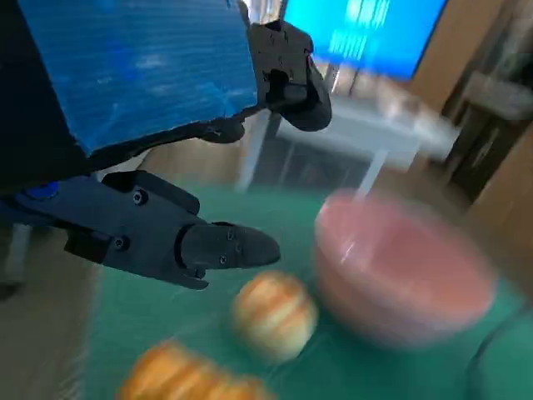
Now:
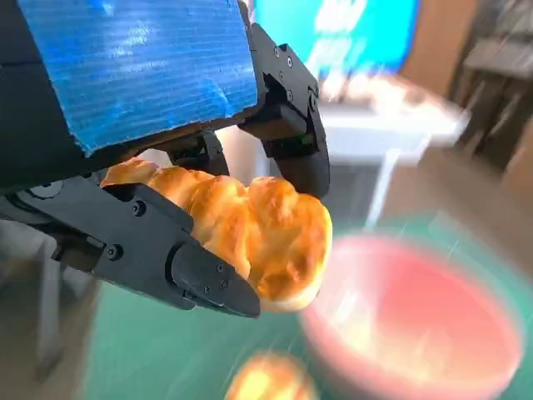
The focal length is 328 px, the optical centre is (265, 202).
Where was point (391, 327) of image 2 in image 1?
[386, 274]
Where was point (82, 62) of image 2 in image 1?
on the gripper
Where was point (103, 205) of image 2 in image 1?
on the gripper
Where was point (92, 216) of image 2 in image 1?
on the gripper
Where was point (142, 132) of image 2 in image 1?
on the gripper
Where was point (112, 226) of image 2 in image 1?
on the gripper
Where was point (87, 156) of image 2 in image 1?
on the gripper
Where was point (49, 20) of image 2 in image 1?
on the gripper
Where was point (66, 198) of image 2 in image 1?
on the gripper
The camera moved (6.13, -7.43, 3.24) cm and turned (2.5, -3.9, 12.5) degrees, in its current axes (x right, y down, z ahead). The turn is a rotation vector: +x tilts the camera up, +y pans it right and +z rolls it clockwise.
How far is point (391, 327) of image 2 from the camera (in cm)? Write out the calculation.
In image 1: (386, 274)
Lens distortion: small
Corrected for the turn = (386, 274) rotated by (-2.5, 3.9, -12.5) degrees = (428, 260)
Shift in y = 260 − 327 = -67 px
Pixels from centre = 260 − 202 = 58 px
Depth = (focal length × move down − pixels from centre × move ahead) ÷ shift = (328 × (-7.43) − 58 × 3.24) ÷ (-67) = (-2437.04 − 187.92) ÷ (-67) = -2624.96 ÷ (-67) = 39.2 cm
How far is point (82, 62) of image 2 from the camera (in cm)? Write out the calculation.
In image 1: it moves with the camera, so can't triangulate
Estimated depth ≈ 5.2 cm
